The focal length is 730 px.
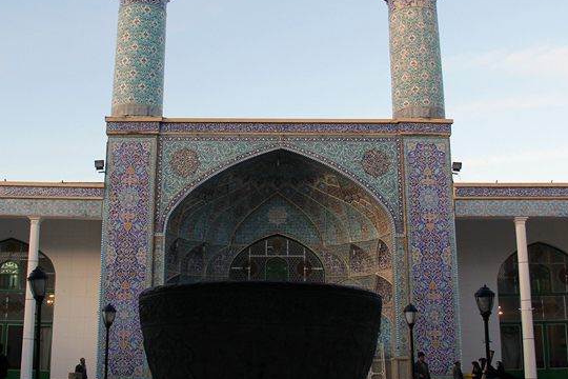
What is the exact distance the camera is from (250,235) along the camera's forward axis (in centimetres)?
1908

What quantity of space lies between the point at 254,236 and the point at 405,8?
7083mm

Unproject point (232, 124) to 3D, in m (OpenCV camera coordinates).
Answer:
(-1.22, -1.54, 17.41)

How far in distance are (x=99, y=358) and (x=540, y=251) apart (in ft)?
38.3

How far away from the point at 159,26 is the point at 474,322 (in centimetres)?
1112

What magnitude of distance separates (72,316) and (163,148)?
5.28 metres

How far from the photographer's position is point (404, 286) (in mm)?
16686

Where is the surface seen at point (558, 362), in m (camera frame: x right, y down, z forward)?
(7.17, 4.52, 19.46)

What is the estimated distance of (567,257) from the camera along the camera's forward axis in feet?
65.2

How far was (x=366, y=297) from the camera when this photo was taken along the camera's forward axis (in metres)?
3.45

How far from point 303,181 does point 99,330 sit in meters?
6.04

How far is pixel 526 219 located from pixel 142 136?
31.1 ft

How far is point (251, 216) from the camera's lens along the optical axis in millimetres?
19065

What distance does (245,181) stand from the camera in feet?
59.8

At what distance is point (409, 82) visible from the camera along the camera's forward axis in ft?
60.0

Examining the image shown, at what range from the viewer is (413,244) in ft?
55.2

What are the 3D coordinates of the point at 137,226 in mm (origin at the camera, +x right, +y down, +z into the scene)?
(-3353, 849, 16712)

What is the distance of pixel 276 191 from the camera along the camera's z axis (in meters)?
18.8
